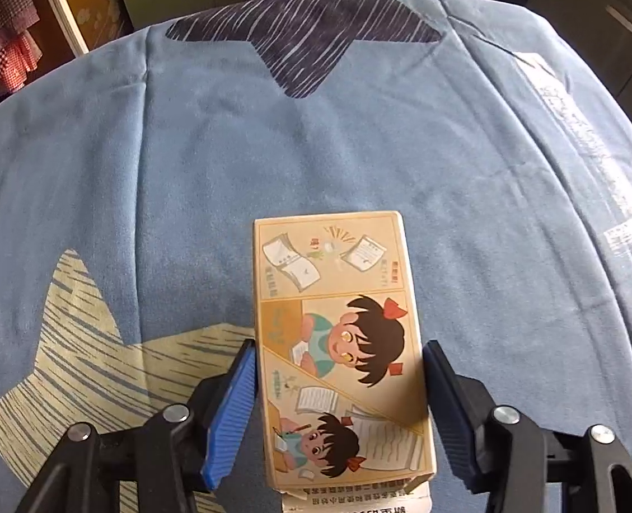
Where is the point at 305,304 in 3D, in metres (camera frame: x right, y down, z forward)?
(-0.004, 0.015, 0.111)

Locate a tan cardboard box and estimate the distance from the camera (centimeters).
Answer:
[337,282], 11.3 centimeters

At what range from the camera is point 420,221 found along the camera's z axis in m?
0.173

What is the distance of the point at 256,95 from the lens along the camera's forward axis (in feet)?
0.696

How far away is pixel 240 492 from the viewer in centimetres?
12.3

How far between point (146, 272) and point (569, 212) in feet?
0.825

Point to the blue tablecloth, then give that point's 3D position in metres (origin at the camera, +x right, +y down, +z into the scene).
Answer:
(175, 148), at (-0.089, -0.068, 0.198)

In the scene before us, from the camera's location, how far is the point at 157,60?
223 mm

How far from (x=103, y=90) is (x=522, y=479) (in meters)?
0.326

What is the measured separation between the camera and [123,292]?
161 mm

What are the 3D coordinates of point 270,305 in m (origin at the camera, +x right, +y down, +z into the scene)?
(-0.015, 0.016, 0.112)

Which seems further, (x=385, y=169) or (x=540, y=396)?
(x=385, y=169)

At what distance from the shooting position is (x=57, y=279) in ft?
0.544

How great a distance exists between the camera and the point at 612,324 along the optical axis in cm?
14.4

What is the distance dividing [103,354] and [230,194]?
11.0 centimetres

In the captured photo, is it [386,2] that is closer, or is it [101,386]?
[101,386]

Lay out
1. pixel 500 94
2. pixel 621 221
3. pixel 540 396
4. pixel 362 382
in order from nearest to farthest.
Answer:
1. pixel 362 382
2. pixel 540 396
3. pixel 621 221
4. pixel 500 94

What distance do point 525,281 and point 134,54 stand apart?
12.89 inches

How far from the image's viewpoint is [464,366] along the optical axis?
14.3cm
